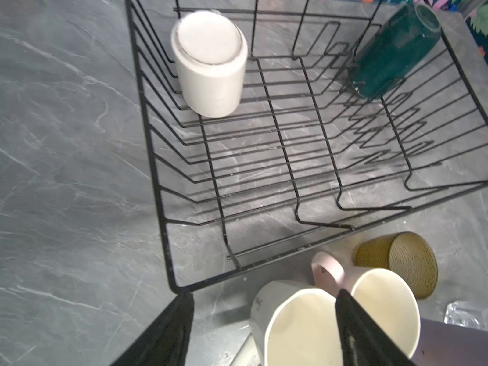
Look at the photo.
To aim the arm at the dark green mug at pixel 408,36, jog it twenty centimetres to the right and thirteen centimetres up.
The white mug at pixel 382,292 is located twenty centimetres from the end effector's fingertips.
The forward distance from the fingertips along the approach axis to the dark green mug at pixel 408,36 is twenty-eight centimetres.
